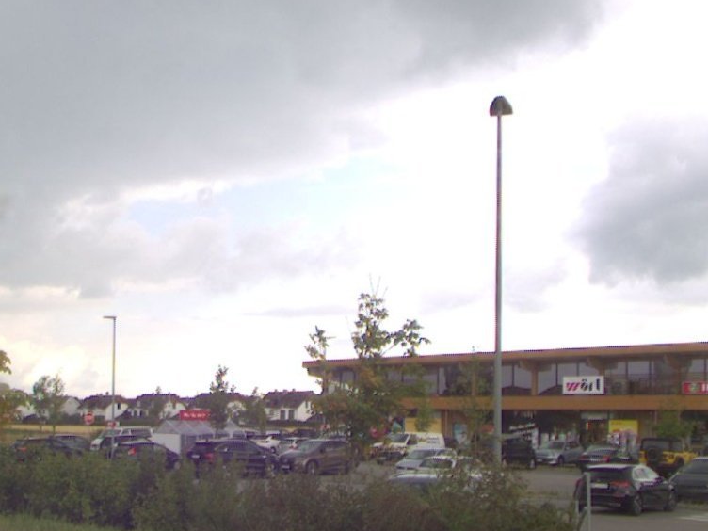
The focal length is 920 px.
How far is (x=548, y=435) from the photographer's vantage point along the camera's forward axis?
232ft

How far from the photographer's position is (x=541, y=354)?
7795cm

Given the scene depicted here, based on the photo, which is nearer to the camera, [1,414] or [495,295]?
[495,295]

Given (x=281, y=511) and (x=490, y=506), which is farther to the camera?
(x=281, y=511)

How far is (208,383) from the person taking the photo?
45924 millimetres

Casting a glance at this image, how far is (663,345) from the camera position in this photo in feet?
237

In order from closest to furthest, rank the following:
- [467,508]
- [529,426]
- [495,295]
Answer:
[467,508], [495,295], [529,426]

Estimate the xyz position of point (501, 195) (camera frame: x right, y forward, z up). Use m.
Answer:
(2.65, 18.01, 1.18)

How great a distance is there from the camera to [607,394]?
75.5 metres

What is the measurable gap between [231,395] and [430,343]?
31.8m

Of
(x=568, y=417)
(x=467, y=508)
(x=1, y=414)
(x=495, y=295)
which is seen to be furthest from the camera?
(x=568, y=417)

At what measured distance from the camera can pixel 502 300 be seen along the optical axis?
1771cm

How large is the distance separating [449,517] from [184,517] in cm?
557

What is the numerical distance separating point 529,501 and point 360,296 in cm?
556

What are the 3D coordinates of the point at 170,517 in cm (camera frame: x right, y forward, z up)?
(-297, 1456, -394)

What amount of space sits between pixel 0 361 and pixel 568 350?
196 ft

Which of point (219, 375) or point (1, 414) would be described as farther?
point (219, 375)

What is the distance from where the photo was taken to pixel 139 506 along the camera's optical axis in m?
16.3

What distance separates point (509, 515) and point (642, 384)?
222ft

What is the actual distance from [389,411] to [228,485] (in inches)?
114

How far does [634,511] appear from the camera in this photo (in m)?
27.3

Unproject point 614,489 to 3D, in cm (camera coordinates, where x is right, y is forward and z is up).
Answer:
(748, 2776, -631)

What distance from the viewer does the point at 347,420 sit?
14.7m
